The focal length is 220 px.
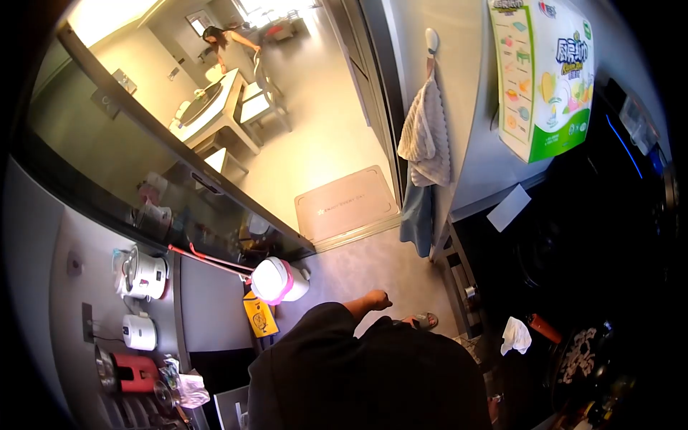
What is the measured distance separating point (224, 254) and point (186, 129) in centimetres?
133.5

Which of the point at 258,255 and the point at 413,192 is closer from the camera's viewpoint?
the point at 413,192

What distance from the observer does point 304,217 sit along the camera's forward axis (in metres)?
1.77

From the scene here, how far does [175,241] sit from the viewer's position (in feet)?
3.60

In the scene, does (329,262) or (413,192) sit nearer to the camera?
(413,192)

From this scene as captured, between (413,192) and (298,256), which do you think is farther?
(298,256)

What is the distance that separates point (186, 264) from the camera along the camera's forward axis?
3.579 ft

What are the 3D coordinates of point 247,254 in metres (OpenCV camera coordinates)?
(-0.742, 0.298, 1.625)

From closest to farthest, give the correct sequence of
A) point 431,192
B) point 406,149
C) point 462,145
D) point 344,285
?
point 462,145, point 406,149, point 431,192, point 344,285

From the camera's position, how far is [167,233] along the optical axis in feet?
3.49

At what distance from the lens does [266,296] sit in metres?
1.24

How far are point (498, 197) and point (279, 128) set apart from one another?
2.36 m

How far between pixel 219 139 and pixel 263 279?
70.98 inches

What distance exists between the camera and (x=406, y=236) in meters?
1.07

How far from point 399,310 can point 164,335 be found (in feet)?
4.89

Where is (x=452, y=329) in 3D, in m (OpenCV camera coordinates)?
(0.704, 0.702, 1.125)

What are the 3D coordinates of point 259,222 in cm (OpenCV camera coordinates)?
(-60.5, 4.1, 157.3)

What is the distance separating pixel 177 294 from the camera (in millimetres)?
938

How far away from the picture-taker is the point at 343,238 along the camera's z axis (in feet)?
5.32

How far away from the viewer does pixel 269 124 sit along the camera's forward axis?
2.45 meters

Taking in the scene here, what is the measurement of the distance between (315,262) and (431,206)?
3.371 ft

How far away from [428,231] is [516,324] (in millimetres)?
576

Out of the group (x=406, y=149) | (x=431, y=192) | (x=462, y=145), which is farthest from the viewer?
(x=431, y=192)
